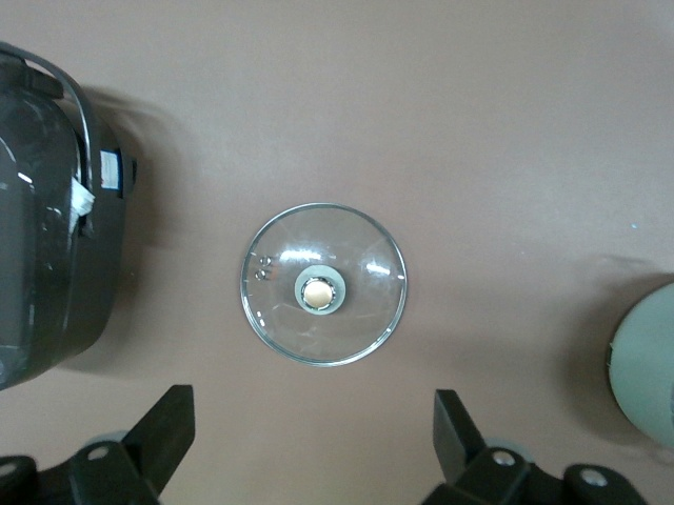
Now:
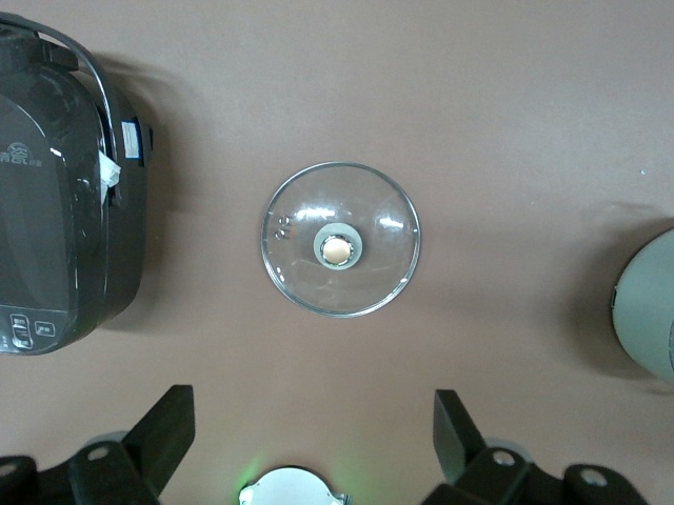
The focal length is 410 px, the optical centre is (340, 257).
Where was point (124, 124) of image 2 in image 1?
[104, 154]
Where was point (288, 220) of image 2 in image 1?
[269, 260]
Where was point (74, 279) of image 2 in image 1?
[28, 313]
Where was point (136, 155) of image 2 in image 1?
[115, 186]
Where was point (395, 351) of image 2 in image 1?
[378, 406]
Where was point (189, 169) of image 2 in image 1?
[170, 205]
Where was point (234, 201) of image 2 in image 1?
[215, 239]
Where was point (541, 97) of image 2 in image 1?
[530, 147]
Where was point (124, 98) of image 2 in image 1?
[109, 130]
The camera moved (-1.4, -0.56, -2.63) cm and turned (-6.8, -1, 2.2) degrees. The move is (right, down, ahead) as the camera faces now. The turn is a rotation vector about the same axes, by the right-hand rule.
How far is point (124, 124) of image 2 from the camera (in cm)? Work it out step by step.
Match in image 1: (104, 154)
Lens distortion: small
Without the rotation = (104, 154) rotated by (6.8, 1, -2.2) degrees = (100, 111)
Parallax in x = 100 − 124 = -24 px
Pixels from centre = 100 − 340 = -240 px
Depth = (focal length × move right − pixels from centre × move ahead) ÷ parallax = (410 × (-1.4) − (-240) × (-2.63)) ÷ (-24) = (-574 − 631.2) ÷ (-24) = -1205.2 ÷ (-24) = 50.2 cm
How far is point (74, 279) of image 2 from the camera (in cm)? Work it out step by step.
Match in image 1: (28, 313)
Lens distortion: small
Without the rotation = (28, 313) rotated by (6.8, 1, -2.2) degrees = (44, 275)
Parallax in x = 44 − 74 = -30 px
Pixels from centre = 44 − 340 = -296 px
Depth = (focal length × move right − pixels from centre × move ahead) ÷ parallax = (410 × (-1.4) − (-296) × (-2.63)) ÷ (-30) = (-574 − 778.48) ÷ (-30) = -1352.48 ÷ (-30) = 45.1 cm
